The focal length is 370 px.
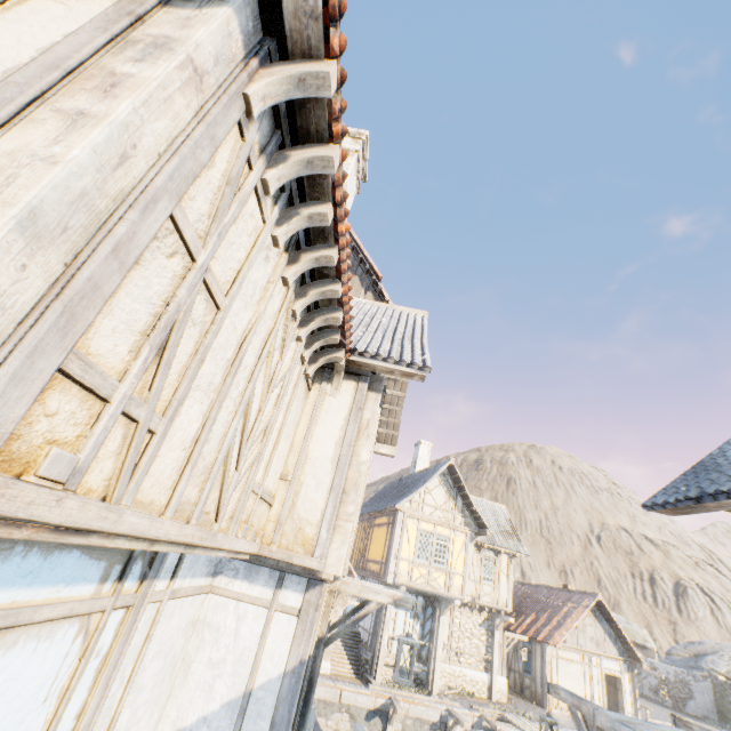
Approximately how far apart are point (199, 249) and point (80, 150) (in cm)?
77

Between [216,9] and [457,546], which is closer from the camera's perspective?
[216,9]

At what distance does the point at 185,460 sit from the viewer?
99.3 inches

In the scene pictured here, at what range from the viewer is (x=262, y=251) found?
304 centimetres

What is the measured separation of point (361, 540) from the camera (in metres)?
21.7

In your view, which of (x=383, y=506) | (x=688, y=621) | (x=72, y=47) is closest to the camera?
(x=72, y=47)

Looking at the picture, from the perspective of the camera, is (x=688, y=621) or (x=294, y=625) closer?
(x=294, y=625)

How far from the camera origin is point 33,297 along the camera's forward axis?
4.28ft

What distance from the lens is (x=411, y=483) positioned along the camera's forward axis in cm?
2033

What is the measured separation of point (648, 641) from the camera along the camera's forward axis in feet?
127

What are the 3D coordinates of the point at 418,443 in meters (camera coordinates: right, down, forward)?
(3.54, 5.21, 24.34)

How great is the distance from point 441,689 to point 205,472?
2136 centimetres

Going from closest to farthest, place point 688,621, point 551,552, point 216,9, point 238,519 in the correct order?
point 216,9 → point 238,519 → point 688,621 → point 551,552

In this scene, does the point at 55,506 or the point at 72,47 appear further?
the point at 72,47

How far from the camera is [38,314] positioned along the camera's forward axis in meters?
1.30

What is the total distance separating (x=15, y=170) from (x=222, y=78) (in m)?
1.32

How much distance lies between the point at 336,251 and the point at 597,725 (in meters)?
8.91

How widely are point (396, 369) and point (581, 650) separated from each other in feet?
83.7

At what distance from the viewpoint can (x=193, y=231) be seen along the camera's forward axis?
2027 mm

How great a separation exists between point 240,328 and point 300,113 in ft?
5.52

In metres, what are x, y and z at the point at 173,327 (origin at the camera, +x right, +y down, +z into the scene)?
(-1.08, -0.22, 2.06)

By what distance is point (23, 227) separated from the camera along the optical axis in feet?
4.01

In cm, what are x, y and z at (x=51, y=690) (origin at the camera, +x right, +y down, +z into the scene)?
(-219, 227, 255)
